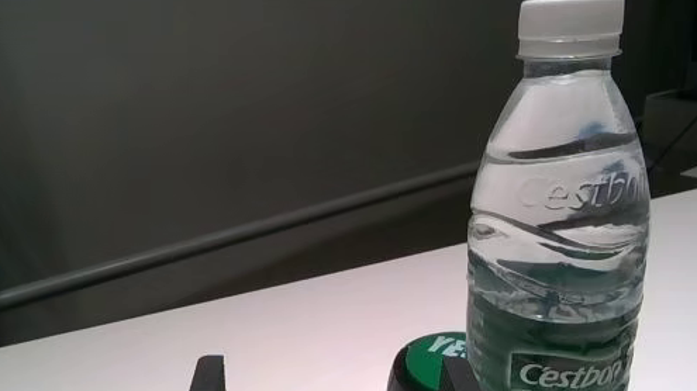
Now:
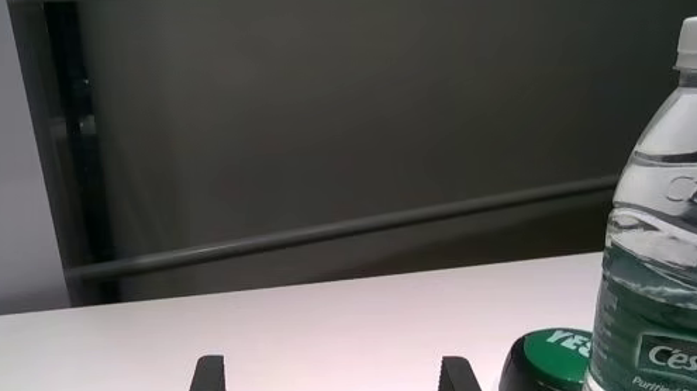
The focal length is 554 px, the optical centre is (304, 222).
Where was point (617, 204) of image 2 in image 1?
[474, 211]
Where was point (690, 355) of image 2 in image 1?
[561, 371]
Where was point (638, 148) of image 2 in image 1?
[491, 144]
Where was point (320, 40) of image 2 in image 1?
[190, 37]
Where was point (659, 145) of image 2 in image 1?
[510, 141]
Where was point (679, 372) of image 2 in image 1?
[551, 389]
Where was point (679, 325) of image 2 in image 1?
[546, 341]
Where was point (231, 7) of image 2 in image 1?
[87, 6]
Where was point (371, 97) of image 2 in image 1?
[251, 95]
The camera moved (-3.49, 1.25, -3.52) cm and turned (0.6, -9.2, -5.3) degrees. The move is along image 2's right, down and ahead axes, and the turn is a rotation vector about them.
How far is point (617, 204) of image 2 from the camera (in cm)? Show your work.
Same point in image 1: (474, 211)
Lens distortion: small
Without the rotation = (474, 211) rotated by (-0.6, 9.2, 5.3) degrees = (577, 237)
Shift in x = 577 - 617 = -40 px
Pixels from centre = 577 - 304 = 273 px
Depth = (focal length * move right - pixels from centre * move ahead) / shift = (554 * (-3.49) - 273 * (-3.52)) / (-40) = (-1933.46 - (-960.96)) / (-40) = -972.5 / (-40) = 24.3 cm
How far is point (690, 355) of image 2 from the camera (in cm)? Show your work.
Same point in image 1: (561, 371)
Lens distortion: small
Without the rotation = (561, 371) rotated by (-0.6, 9.2, 5.3) degrees = (662, 421)
Shift in y = 421 - 355 = 66 px
Pixels from centre = 421 - 222 = 199 px
Depth = (focal length * move down - pixels from centre * move ahead) / shift = (554 * 1.25 - 199 * (-3.52)) / 66 = (692.5 - (-700.48)) / 66 = 1392.98 / 66 = 21.1 cm
